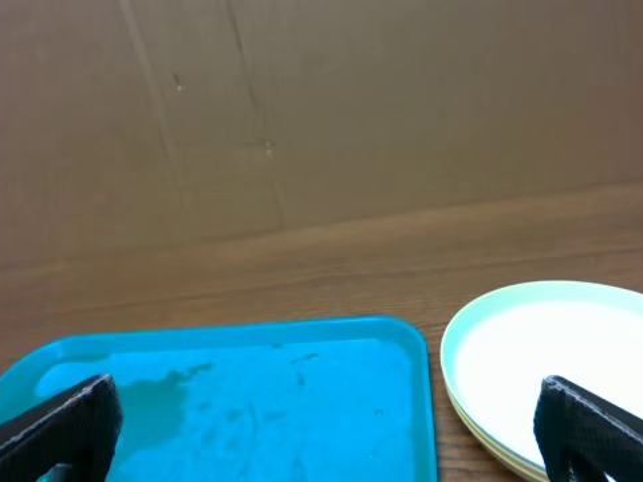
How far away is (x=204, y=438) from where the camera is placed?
325 millimetres

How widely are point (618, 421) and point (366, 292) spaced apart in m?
0.391

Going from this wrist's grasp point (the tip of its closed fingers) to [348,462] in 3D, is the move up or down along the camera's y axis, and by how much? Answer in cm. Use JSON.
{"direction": "down", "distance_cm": 11.0}

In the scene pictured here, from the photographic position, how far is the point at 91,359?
1.475 feet

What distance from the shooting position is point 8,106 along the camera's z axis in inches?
25.06

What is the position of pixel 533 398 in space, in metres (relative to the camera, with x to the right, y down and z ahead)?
(0.144, 0.107, 0.292)

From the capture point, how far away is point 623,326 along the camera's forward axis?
327mm

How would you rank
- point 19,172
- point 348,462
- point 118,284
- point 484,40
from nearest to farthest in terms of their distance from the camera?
1. point 348,462
2. point 484,40
3. point 118,284
4. point 19,172

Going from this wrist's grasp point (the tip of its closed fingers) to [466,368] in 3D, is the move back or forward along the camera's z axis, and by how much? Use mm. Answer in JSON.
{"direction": "forward", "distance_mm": 223}

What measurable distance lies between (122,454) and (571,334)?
355 mm

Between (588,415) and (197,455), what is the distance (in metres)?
0.298

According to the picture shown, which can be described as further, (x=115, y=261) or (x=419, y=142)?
(x=115, y=261)

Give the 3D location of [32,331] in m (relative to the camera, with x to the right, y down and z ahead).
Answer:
(-0.358, 0.112, 0.538)

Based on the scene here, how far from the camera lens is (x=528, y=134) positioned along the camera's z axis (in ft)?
1.833

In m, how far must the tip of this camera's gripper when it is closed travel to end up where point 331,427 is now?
0.236

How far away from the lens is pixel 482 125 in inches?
22.11

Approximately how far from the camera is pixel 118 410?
0.097 metres

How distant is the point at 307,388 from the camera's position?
348 mm

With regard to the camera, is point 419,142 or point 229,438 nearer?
point 229,438

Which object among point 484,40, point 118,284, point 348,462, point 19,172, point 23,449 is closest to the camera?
point 23,449

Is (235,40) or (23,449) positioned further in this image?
(235,40)

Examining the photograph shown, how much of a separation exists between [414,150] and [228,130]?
0.851 ft

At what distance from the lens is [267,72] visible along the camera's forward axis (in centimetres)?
57.0

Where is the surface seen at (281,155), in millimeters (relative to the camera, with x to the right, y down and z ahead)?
(-55, -120, 615)

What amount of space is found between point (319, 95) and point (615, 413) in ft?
1.806

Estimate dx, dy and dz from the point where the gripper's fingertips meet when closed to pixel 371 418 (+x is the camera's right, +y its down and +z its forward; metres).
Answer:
(0.035, 0.092, 0.215)

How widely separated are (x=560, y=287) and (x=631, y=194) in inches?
10.61
